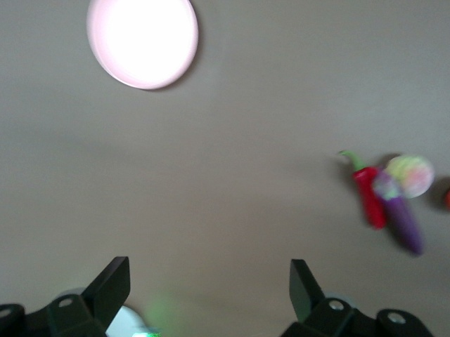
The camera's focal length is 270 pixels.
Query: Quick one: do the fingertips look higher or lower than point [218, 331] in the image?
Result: Higher.
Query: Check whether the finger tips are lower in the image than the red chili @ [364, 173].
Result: Yes.
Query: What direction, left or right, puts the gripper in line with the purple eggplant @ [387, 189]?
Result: Right.
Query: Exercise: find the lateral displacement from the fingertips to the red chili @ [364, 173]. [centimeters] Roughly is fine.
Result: Right 27 centimeters.
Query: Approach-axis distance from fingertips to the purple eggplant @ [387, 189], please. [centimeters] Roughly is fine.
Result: 31 centimeters.
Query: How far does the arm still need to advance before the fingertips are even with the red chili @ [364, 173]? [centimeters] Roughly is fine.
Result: 35 centimeters.
